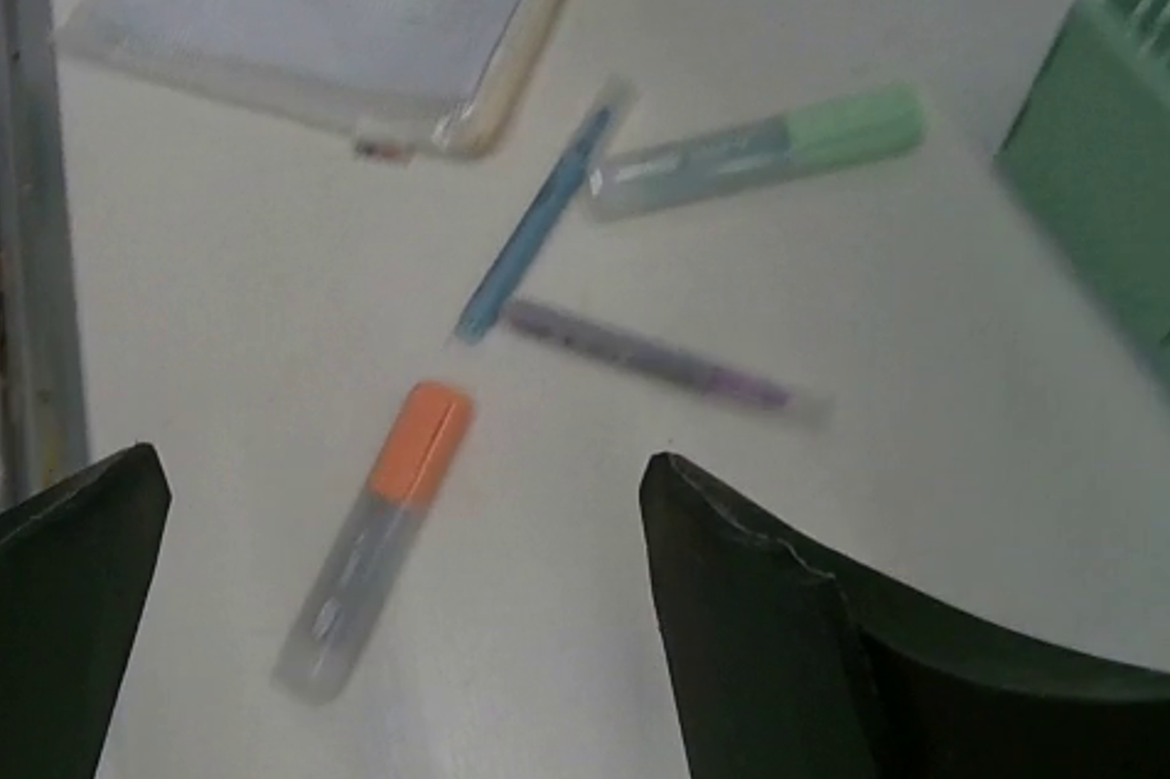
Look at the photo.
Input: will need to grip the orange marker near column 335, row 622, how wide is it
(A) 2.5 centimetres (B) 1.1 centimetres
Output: A
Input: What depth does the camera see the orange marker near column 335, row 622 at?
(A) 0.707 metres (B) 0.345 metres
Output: B
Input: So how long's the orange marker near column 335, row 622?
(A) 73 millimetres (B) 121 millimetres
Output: B
